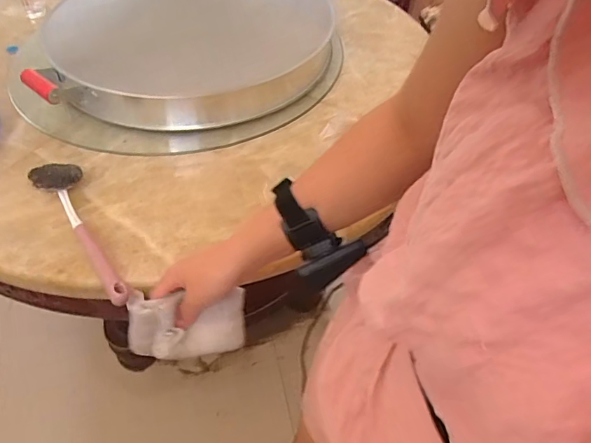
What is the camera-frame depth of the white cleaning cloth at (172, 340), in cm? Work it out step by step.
Edge pixels: (127, 330), (244, 321)
Physical span parallel to the image plane ≈ 12.6 cm
Apparent span = √((244 - 127)² + (330 - 321)²) = 117 px
Focal length ≈ 460 px
Depth = focal length · physical span / apparent span = 460 · 12.6 / 117 = 49.5 cm
